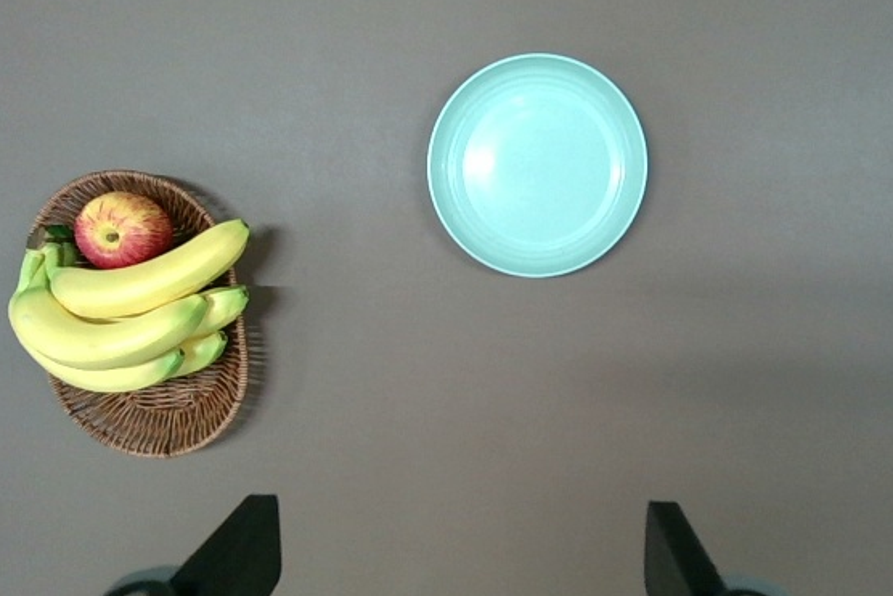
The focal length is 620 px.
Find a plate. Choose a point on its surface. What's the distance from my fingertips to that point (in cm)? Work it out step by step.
Where the fingertips would meet: pixel (463, 536), depth ≈ 16.4 cm
Plate: pixel (538, 150), depth ≈ 57.9 cm
Forward = object depth - fingertip depth = 57.9 - 16.4 = 41.5 cm
Right of the fingertips ≈ 4.4 cm
Down from the fingertips ≈ -20.2 cm
Straight-line distance = √(forward² + right² + down²) = √(41.5² + 4.4² + (-20.2)²) = 46.4 cm
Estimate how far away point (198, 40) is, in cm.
57.8
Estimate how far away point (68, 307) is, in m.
0.536
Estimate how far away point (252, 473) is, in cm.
64.4
